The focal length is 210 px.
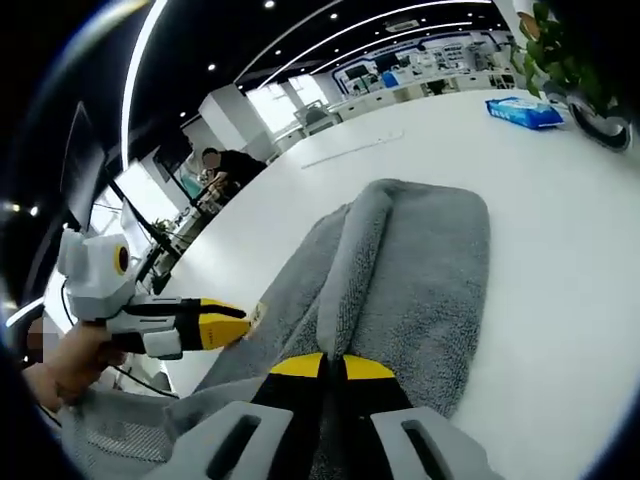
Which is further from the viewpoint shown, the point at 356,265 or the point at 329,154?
the point at 329,154

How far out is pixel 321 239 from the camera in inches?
7.72

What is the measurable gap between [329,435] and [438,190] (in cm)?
20.1

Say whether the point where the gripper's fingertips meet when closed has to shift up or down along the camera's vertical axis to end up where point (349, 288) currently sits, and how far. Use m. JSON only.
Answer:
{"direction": "up", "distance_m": 0.033}

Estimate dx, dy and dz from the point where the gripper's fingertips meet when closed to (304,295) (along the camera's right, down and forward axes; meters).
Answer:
(-0.030, -0.023, 0.032)

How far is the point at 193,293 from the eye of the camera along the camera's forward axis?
34.6 centimetres

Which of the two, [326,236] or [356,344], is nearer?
[356,344]

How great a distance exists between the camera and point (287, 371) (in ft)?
0.274

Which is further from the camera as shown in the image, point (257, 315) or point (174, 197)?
point (174, 197)

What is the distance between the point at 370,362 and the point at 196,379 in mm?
215

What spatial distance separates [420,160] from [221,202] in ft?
6.688

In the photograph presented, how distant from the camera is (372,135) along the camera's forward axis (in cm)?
49.4

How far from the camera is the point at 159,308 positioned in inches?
5.83

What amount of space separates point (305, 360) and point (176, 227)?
2746 mm

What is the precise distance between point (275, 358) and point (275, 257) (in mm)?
163

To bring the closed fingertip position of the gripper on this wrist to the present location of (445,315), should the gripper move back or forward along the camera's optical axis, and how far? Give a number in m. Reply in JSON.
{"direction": "back", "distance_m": 0.030}

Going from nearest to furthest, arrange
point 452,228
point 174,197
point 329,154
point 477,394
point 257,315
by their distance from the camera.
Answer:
point 477,394 < point 452,228 < point 257,315 < point 329,154 < point 174,197

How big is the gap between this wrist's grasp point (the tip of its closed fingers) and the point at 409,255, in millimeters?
71

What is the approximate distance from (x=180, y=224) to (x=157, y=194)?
1819 millimetres

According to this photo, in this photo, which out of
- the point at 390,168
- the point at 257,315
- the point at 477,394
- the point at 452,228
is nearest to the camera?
the point at 477,394

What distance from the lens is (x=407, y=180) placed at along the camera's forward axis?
252 millimetres

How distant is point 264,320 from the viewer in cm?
16.6

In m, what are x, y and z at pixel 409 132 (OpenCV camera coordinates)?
(0.182, -0.273, 0.391)

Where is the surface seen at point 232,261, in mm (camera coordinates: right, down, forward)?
(-168, 13, 342)

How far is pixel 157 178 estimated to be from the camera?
278.3 cm

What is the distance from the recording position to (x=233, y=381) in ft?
0.407

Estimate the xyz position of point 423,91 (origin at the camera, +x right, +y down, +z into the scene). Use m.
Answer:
(1.903, -3.260, 2.965)
